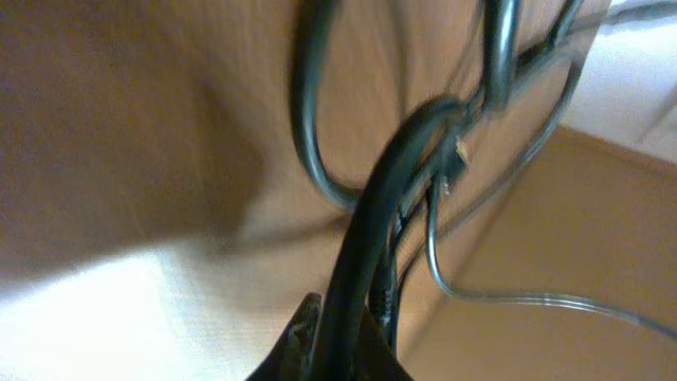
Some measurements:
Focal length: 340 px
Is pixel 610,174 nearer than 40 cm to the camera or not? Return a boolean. false
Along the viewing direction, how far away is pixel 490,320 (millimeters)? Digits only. 691
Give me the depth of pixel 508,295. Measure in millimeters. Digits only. 693
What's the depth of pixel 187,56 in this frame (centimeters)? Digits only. 6.4
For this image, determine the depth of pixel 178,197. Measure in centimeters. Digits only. 7.7
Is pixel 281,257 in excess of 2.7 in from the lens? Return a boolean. true
